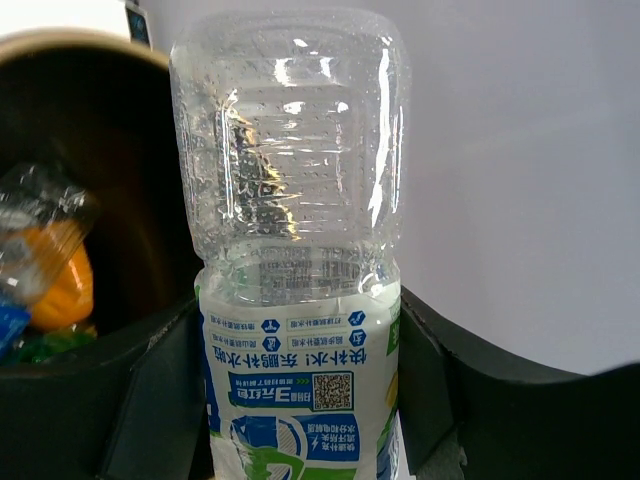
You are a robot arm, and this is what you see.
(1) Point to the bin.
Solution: (120, 180)
